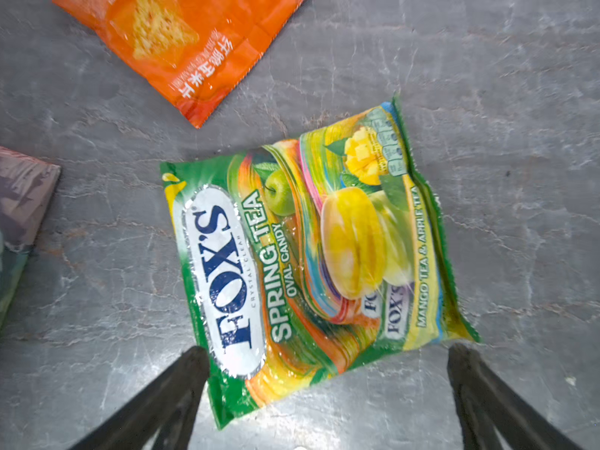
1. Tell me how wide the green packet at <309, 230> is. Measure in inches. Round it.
6 inches
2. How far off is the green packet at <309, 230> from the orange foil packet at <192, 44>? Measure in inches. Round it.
6 inches
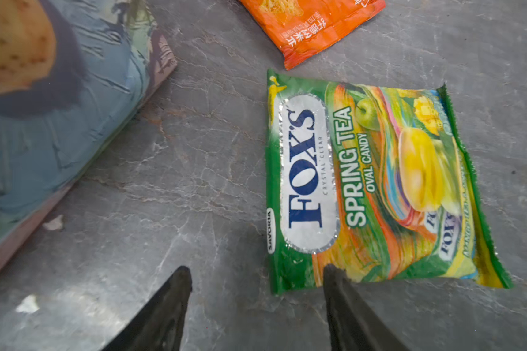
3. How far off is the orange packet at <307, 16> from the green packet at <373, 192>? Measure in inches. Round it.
6 inches
